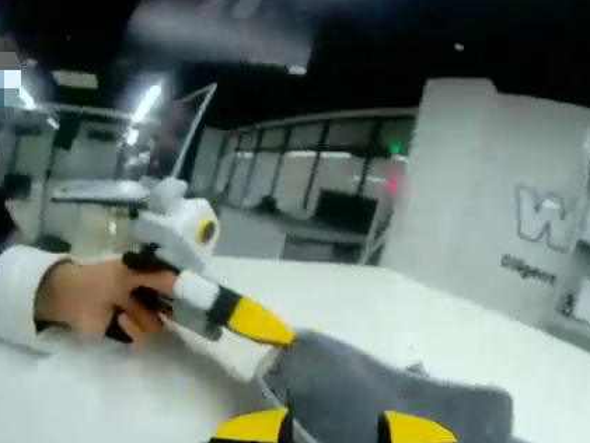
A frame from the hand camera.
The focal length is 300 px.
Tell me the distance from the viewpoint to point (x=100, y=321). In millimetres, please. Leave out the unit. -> 222
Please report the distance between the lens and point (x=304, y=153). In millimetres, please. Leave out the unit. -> 4735
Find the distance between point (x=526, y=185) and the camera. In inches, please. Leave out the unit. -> 77.2
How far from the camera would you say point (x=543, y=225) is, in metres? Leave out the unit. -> 1.820
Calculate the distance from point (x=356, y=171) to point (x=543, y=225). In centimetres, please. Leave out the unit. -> 254.7
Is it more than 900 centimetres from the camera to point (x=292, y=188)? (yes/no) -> No
